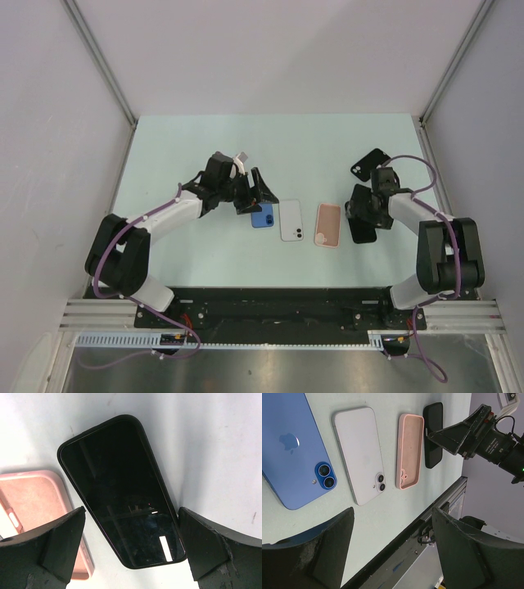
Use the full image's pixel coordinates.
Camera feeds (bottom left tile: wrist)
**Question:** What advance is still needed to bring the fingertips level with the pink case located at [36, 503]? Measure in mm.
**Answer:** approximately 17 mm

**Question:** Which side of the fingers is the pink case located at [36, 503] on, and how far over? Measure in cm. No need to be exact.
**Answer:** left 10 cm

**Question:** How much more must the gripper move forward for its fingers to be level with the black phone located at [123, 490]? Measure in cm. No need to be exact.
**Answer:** approximately 1 cm

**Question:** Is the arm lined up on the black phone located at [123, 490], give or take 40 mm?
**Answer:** yes

